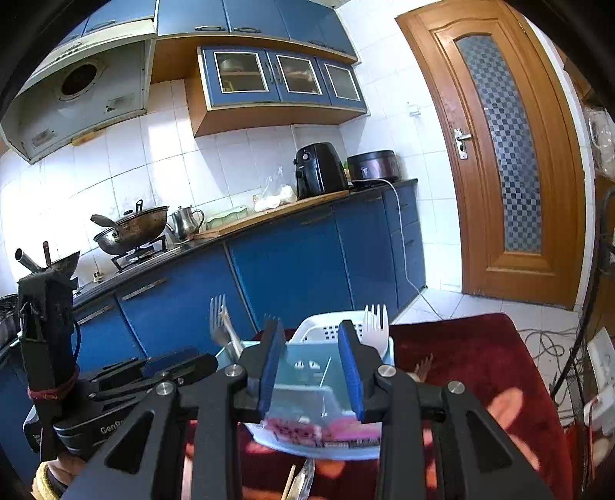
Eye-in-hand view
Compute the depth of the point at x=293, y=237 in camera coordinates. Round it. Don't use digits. eighty-five centimetres
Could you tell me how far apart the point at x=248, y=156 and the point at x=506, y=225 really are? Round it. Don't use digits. one hundred fifty-three centimetres
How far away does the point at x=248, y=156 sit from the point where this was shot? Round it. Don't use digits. one hundred twenty-two centimetres
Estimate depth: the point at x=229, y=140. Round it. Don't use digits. one hundred thirteen centimetres
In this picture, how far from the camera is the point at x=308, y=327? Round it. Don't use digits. thirty-eight centimetres
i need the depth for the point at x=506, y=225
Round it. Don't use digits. ninety-six centimetres
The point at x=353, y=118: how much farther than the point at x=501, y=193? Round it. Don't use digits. fifty-six centimetres
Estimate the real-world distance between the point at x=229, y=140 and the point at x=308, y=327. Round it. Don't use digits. one hundred nineteen centimetres
